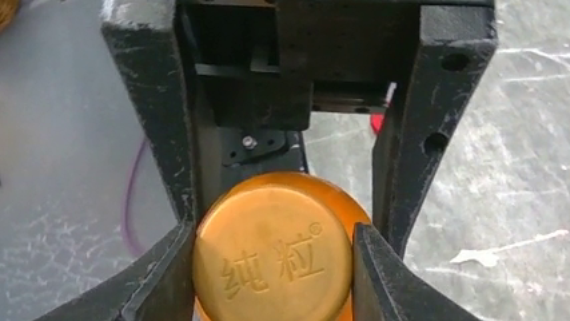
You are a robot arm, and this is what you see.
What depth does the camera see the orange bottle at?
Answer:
5.3 inches.
